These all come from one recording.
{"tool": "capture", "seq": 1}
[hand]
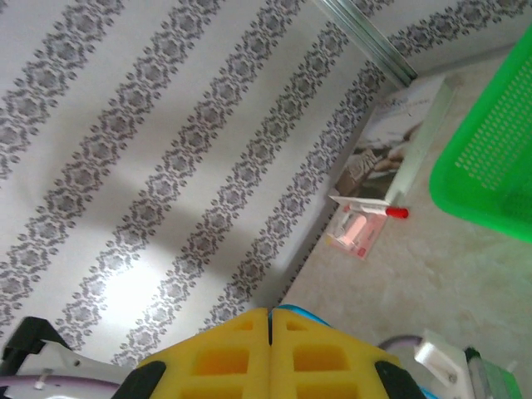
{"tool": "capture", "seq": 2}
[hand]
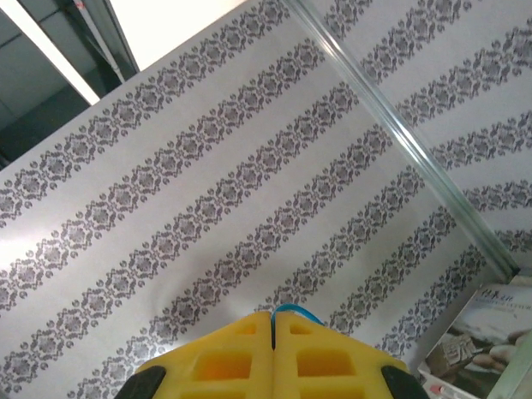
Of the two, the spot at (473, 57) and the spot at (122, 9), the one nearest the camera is the spot at (473, 57).
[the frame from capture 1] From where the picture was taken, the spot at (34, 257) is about 601 mm away.
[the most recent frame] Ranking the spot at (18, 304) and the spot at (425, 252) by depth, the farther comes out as the spot at (425, 252).
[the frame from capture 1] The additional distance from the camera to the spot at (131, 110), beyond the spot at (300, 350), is 552 mm.
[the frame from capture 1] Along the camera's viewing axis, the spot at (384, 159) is 618 mm out.
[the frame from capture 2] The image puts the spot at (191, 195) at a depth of 738 mm.
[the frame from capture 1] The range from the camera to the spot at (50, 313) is 625 mm.
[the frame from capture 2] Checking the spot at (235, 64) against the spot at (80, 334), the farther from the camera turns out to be the spot at (235, 64).
